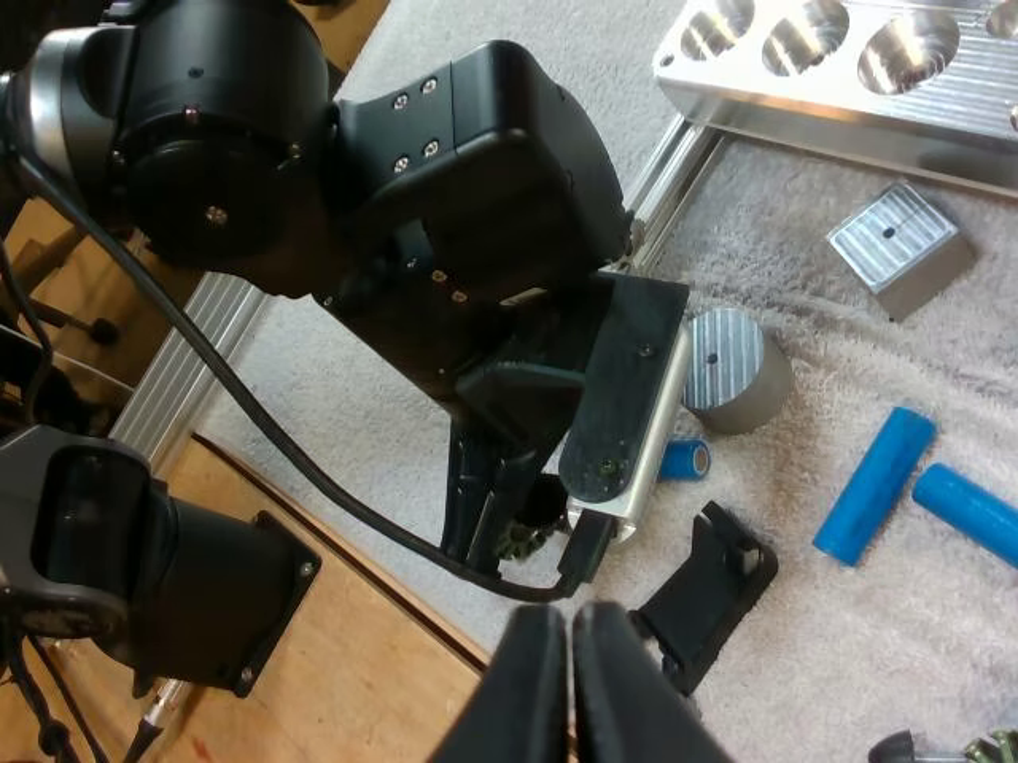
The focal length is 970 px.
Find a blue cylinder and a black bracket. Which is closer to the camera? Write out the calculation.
Blue cylinder: pixel (942, 491), depth ≈ 36.3 cm
Black bracket: pixel (719, 584), depth ≈ 40.5 cm
Compare the depths: 36.3 < 40.5
Closer to the camera: blue cylinder
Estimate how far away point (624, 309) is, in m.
0.343
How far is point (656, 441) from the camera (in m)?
0.323
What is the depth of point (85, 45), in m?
0.265
